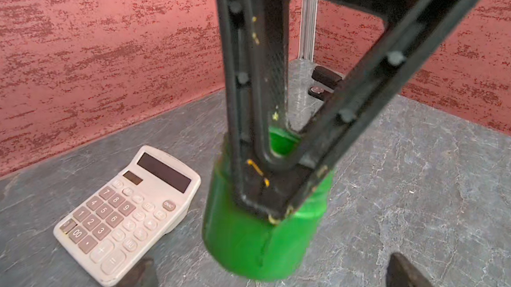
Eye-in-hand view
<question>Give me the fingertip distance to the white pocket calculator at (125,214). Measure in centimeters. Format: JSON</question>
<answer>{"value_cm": 32.6}</answer>
